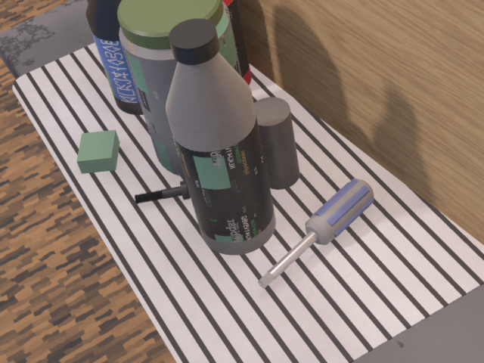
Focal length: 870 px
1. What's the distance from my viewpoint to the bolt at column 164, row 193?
Roughly 69.5 cm.
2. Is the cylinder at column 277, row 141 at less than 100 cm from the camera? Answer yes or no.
Yes.
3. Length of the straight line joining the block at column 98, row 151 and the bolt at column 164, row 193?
Roughly 7.9 cm.
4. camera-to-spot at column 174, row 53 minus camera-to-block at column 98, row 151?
Roughly -19.2 cm.
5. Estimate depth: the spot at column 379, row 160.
Roughly 69.2 cm.
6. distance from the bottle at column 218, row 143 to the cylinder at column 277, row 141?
Roughly 9.6 cm.
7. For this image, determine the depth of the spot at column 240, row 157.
Roughly 58.6 cm.
